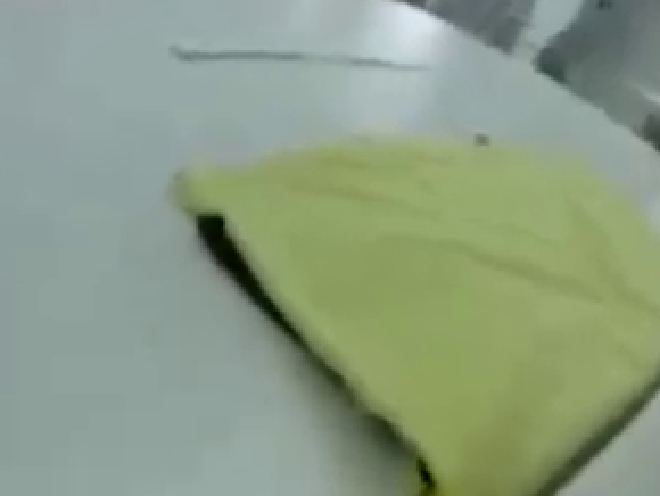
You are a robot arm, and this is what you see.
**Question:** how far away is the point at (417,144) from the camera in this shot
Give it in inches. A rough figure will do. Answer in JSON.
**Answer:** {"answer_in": 13}

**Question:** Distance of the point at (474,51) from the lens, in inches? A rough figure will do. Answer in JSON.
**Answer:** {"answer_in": 33}

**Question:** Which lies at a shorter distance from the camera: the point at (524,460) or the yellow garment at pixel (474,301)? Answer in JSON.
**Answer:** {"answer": "point at (524,460)"}

